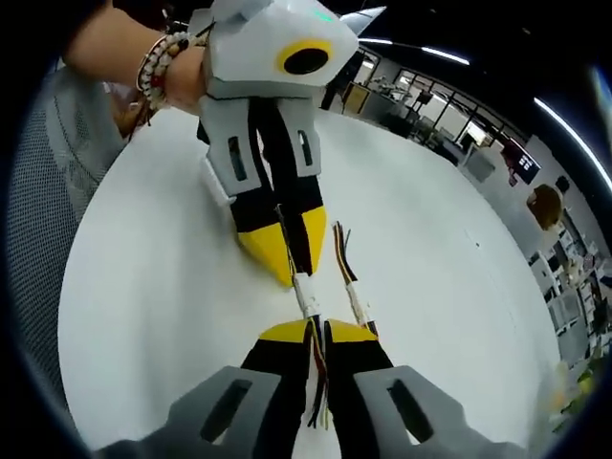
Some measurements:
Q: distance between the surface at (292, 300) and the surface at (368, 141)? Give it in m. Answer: 0.441 m
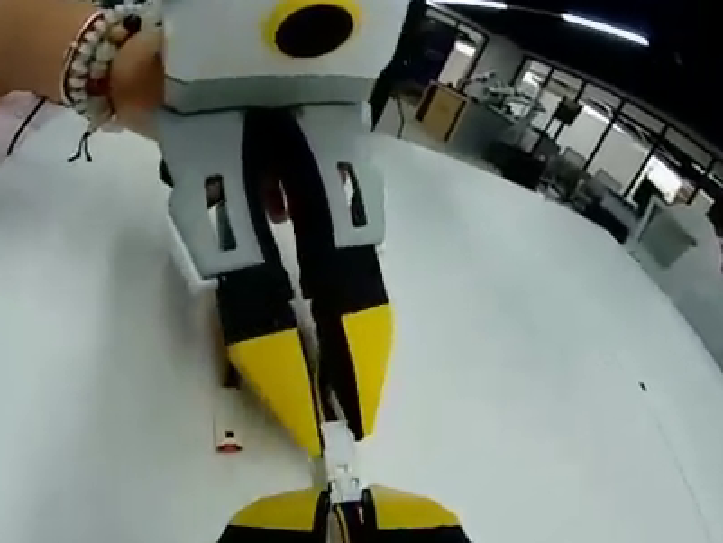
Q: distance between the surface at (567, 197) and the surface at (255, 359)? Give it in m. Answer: 5.058 m
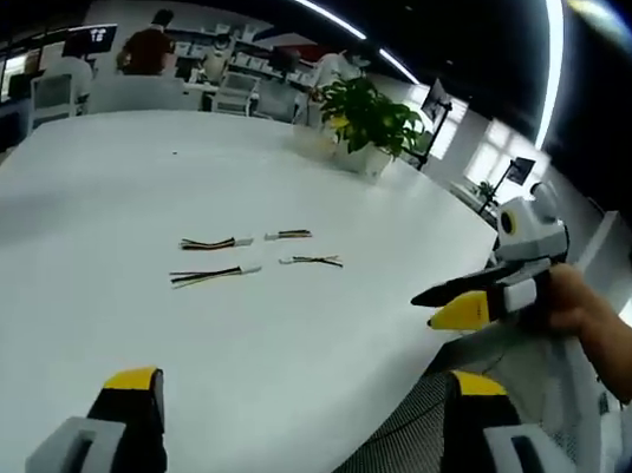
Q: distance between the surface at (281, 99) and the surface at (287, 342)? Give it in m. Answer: 2.945 m
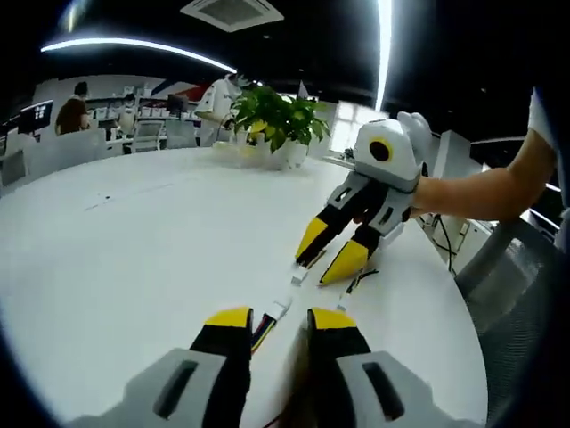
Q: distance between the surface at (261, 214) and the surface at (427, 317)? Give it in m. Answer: 0.270 m
